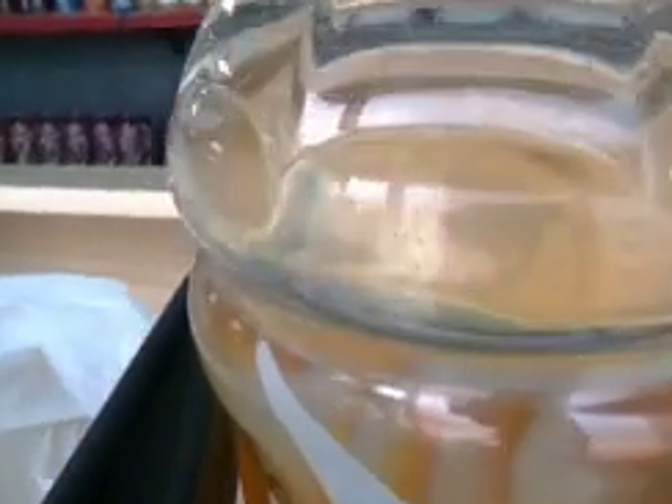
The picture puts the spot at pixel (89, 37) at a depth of 2.31 m.
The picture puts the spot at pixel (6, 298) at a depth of 0.56 m.
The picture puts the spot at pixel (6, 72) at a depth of 2.42 m.
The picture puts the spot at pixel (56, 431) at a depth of 0.59 m.
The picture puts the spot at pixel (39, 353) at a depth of 0.56 m.
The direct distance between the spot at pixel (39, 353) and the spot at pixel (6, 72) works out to 2.04 m.
